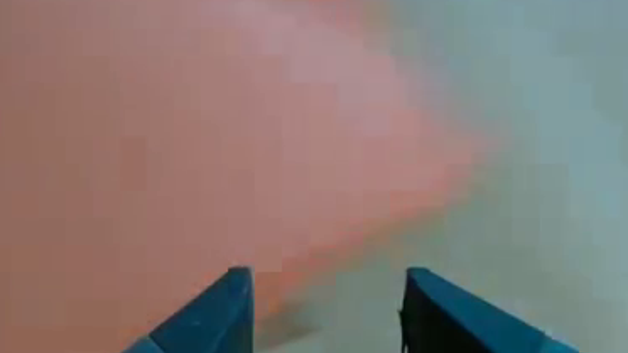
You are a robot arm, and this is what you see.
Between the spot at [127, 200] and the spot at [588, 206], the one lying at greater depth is the spot at [588, 206].
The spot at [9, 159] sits 16 cm from the camera.
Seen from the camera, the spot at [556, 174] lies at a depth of 20 cm.
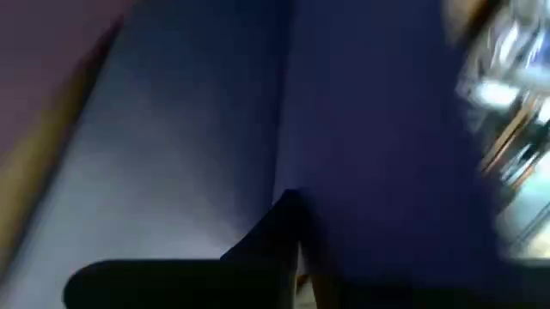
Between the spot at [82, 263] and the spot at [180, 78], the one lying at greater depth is the spot at [82, 263].
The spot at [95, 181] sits 13 cm from the camera.
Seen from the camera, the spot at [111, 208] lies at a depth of 14 cm.
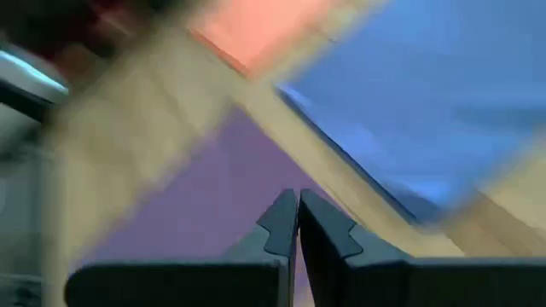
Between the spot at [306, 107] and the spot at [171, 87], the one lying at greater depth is the spot at [171, 87].
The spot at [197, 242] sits 30 cm from the camera.
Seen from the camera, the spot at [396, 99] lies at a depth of 29 cm.
